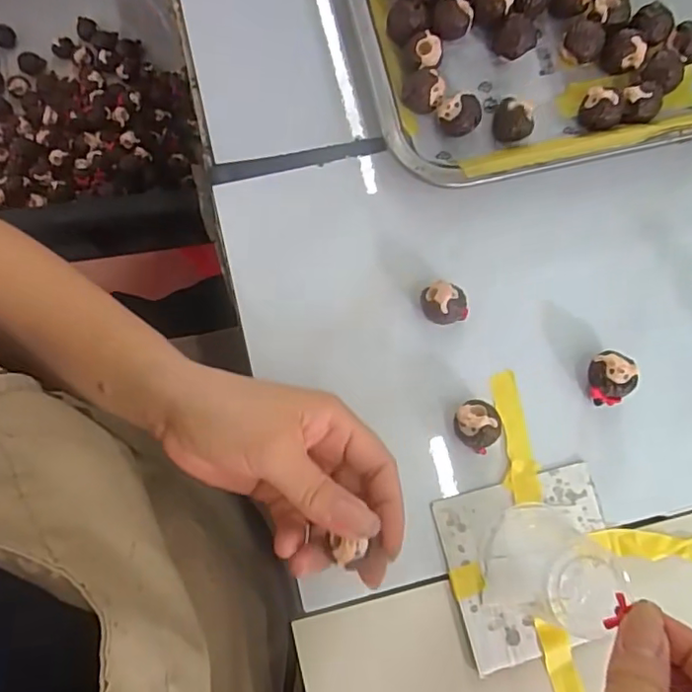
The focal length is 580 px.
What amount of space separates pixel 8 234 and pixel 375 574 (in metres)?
0.284

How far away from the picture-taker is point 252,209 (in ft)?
1.159

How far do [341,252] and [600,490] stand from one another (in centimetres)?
20.2

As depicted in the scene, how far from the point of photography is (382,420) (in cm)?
34.0

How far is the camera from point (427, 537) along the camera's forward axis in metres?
0.330

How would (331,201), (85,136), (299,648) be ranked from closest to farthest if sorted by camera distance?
(299,648), (331,201), (85,136)

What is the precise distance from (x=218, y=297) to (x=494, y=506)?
344 mm

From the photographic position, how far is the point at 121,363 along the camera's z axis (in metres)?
0.284

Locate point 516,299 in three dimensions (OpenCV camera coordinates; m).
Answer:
(0.102, -0.028, 0.352)

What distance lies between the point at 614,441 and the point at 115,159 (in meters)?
0.546

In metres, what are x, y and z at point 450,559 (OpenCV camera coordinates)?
(0.057, 0.116, 0.326)

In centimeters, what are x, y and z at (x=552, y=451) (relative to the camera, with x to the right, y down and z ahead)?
(11.8, 6.0, 34.2)

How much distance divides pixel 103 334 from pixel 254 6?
0.264 meters

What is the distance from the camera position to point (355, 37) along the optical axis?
357mm

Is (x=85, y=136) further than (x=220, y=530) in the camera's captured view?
Yes

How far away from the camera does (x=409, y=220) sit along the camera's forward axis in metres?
0.351

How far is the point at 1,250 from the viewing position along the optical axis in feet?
1.066

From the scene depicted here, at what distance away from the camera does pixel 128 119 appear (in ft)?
2.046

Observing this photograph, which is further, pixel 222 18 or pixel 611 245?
pixel 222 18

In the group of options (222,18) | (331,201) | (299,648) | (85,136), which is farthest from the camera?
(85,136)

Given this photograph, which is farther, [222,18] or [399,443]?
[222,18]

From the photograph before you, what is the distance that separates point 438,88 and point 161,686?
33.0 cm

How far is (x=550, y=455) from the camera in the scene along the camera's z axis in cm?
34.1
